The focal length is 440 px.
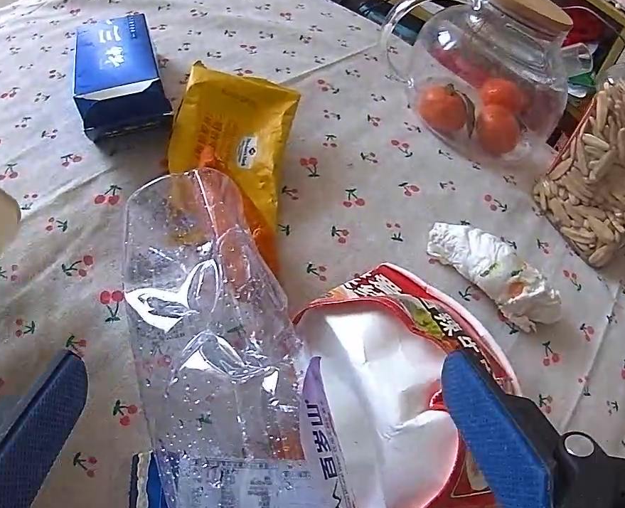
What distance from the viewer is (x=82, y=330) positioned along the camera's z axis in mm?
187

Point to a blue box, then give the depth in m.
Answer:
[118,82], 0.229 m

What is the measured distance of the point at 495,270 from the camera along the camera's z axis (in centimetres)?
22.8

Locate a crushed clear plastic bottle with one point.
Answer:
(224, 351)

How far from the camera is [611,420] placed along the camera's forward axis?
0.215 m

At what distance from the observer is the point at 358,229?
0.849 ft

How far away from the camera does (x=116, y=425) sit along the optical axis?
6.58 inches

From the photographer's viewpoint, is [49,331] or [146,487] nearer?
[146,487]

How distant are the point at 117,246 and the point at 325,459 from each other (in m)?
0.159

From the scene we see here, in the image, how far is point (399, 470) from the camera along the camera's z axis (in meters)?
0.124

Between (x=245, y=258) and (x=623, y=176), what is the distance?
26.1cm

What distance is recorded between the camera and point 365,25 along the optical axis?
40.7 centimetres

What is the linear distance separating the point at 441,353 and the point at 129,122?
203 millimetres

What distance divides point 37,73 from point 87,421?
0.923 ft

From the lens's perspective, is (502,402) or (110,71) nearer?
(502,402)

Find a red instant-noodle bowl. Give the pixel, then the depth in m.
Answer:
[409, 395], 0.133 m

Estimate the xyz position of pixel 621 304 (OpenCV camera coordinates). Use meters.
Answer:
(0.233, 0.040, 0.268)

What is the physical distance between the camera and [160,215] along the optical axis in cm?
15.9

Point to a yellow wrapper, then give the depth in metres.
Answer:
(232, 124), 0.261 metres

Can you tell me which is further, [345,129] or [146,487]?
[345,129]

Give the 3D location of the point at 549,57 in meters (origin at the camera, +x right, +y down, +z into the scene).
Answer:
(0.179, -0.140, 0.266)
